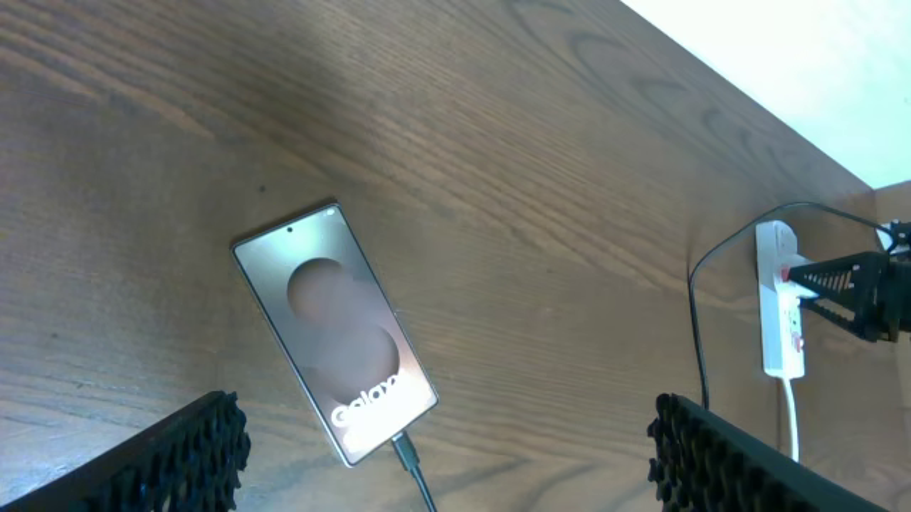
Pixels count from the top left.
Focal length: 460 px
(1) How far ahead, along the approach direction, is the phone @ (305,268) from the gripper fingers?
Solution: ~200 mm
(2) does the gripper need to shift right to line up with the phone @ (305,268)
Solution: No
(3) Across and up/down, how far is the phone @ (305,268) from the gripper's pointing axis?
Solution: 101 mm left; 69 mm down
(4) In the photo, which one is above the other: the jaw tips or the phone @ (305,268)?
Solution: The phone @ (305,268)
